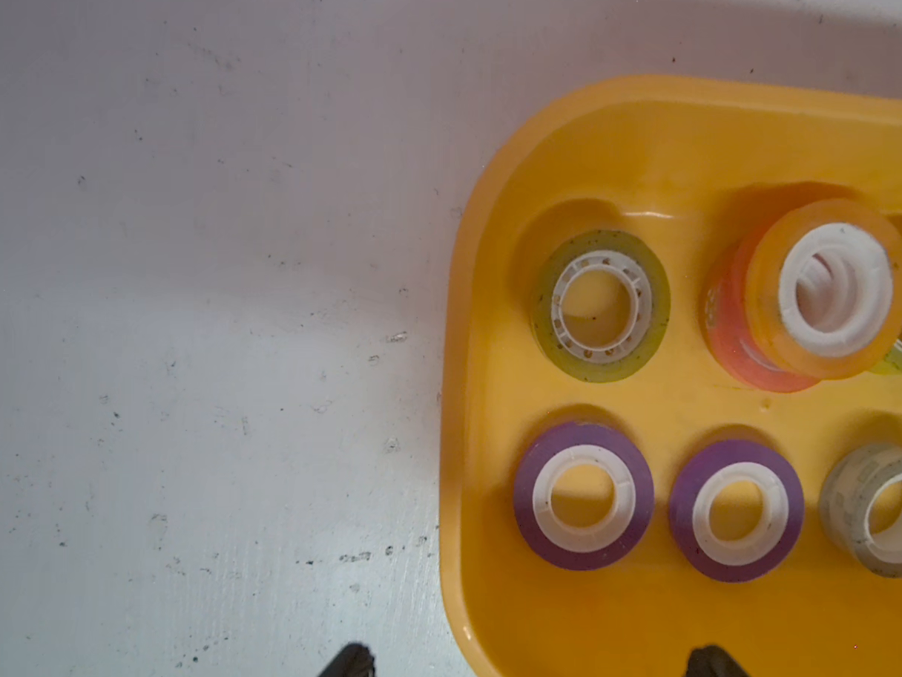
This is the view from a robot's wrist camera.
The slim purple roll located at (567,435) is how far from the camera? 7.4 inches
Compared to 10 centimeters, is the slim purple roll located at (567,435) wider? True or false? false
